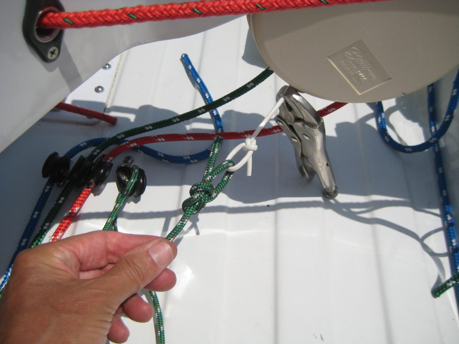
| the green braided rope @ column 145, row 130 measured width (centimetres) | 0.6 |
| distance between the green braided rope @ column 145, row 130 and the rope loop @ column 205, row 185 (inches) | 4.7 |
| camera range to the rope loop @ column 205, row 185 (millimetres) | 357 |
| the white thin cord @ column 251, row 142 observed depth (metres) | 0.357 |
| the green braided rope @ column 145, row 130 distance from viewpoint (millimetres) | 441 |
